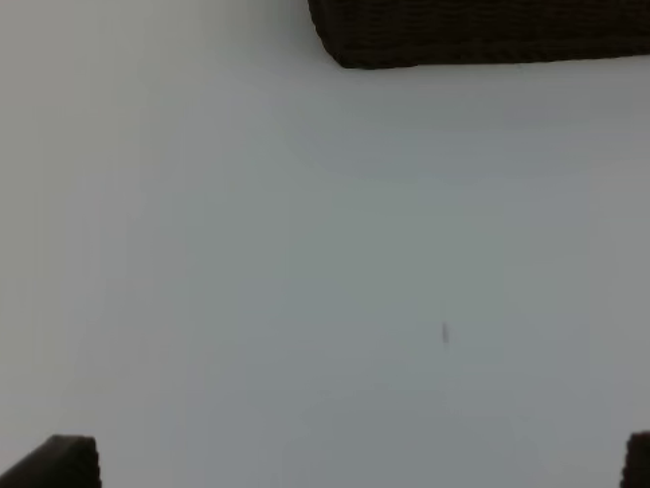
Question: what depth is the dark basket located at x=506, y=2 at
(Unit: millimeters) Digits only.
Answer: 446

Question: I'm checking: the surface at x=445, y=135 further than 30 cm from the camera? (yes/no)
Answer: yes

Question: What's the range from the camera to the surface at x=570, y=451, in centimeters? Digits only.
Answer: 35.1

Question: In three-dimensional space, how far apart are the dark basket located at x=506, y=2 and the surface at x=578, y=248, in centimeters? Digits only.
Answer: 13.9

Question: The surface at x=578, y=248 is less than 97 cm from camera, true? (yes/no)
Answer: yes

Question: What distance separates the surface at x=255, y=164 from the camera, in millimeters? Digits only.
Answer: 452

